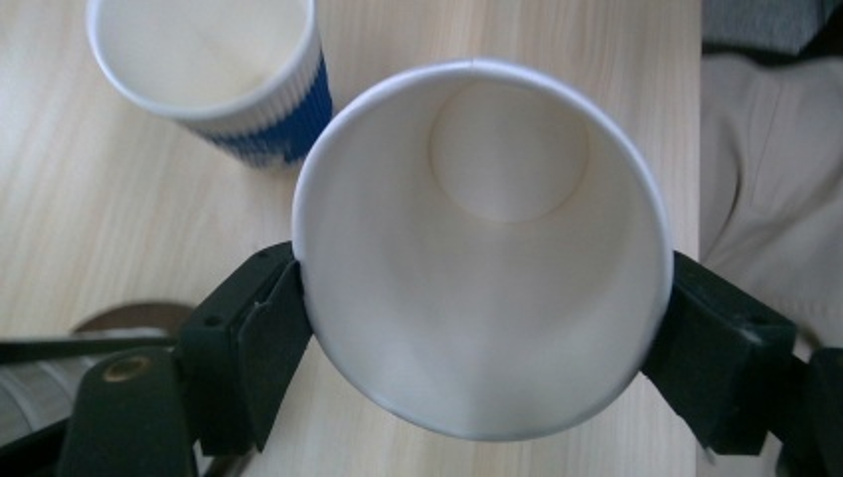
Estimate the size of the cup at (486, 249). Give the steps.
Actual span ~ 6.9 cm
Endpoints: (304, 292), (662, 209)
Apparent span = sqrt((662 - 304)**2 + (292 - 209)**2) = 367 px
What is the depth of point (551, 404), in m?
0.089
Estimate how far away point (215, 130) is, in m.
0.159
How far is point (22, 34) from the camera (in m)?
0.250
